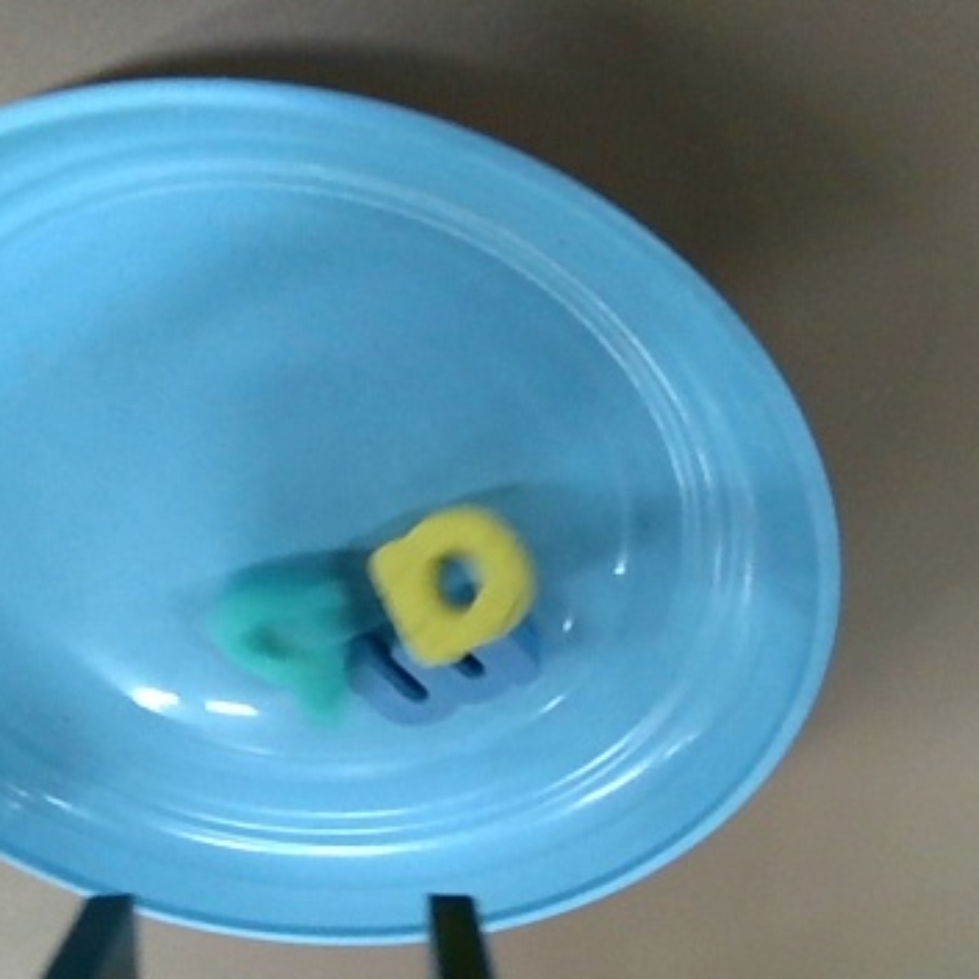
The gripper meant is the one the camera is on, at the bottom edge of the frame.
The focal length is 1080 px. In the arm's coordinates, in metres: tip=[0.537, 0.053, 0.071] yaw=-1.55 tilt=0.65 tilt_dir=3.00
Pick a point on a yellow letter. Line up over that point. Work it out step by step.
Yellow letter: at (445, 578)
Going straight down, the gripper lands at: (332, 638)
Offset right in the picture ≈ 0.021 m
Offset up in the picture ≈ 0.020 m
Picture right, in the arm's axes = (cos(yaw), sin(yaw)) = (cos(-1.55), sin(-1.55)) = (0.021, -1.000)
Picture up, in the arm's axes = (-sin(yaw), cos(yaw)) = (1.000, 0.021)
Move = offset right * picture right + offset up * picture up = 0.021 * (0.021, -1.000) + 0.020 * (1.000, 0.021) = (0.020, -0.021) m
New position = tip + move = (0.537, 0.053) + (0.020, -0.021) = (0.557, 0.032) m
Distance to move = sqrt(0.020^2 + (-0.021)^2) = 0.029 m
Lined up to begin with (within 0.02 m)? 0.029 >= 0.02, so no
